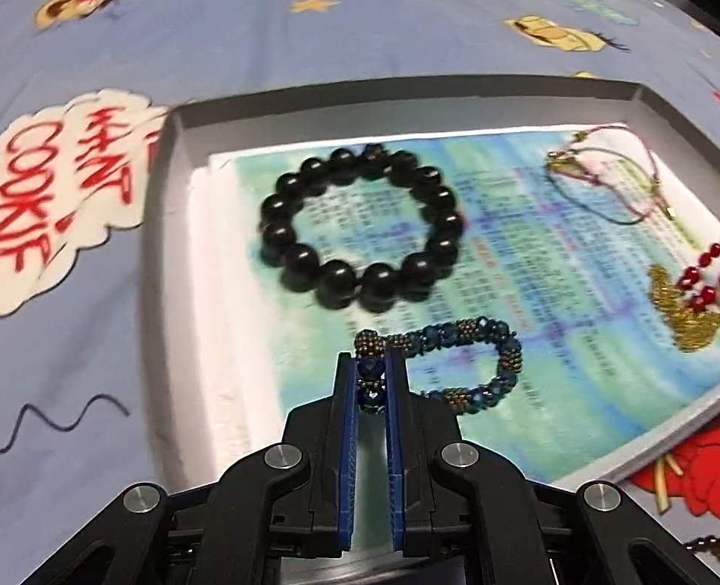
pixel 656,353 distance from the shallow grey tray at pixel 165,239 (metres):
0.197
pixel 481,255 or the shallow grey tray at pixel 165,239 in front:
shallow grey tray at pixel 165,239
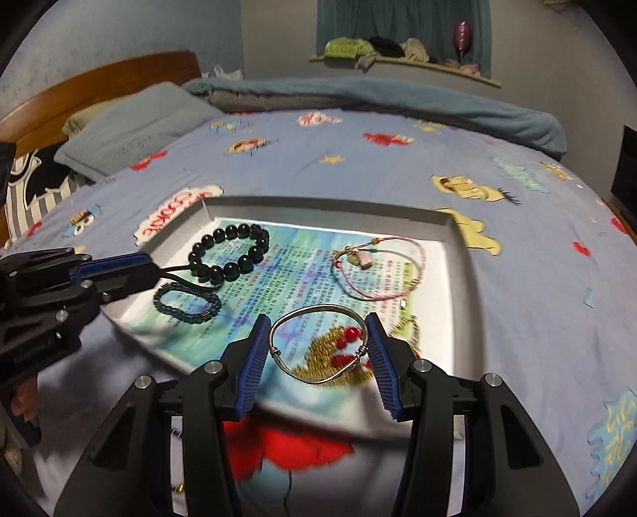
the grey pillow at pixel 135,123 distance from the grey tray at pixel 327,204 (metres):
0.891
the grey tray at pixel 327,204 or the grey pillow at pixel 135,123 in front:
grey tray
